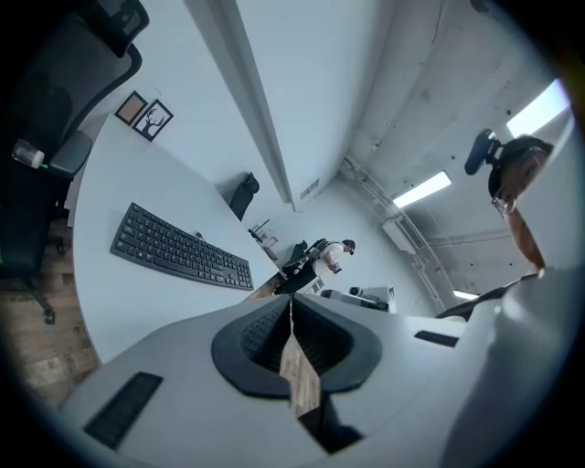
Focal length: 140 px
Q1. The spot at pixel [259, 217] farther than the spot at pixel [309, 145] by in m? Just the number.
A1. 0.85

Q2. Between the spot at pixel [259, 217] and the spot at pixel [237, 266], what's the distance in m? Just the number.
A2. 1.95

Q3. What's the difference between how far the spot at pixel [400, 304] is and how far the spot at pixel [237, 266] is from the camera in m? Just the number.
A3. 2.34

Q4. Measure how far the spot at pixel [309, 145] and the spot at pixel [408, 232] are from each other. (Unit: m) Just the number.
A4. 2.55

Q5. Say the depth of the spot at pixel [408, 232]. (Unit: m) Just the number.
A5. 2.33

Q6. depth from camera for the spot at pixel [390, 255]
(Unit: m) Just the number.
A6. 2.99

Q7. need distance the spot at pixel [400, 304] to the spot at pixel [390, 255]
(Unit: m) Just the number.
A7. 1.38

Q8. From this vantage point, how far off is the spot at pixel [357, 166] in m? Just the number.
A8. 2.49

